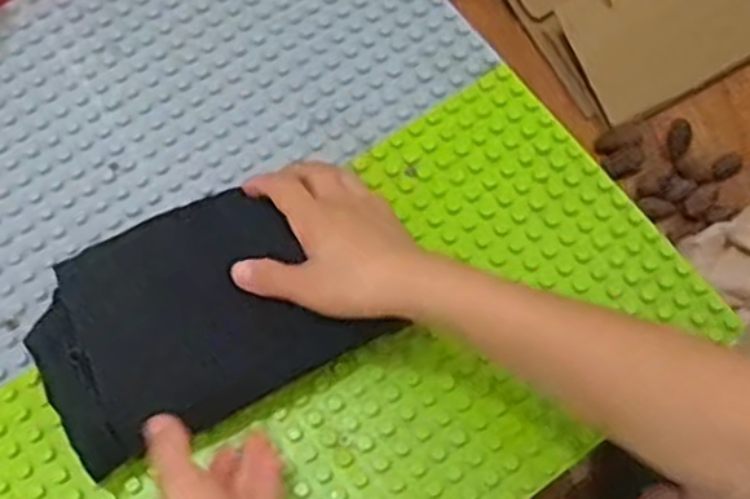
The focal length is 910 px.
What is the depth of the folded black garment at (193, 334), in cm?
55.7
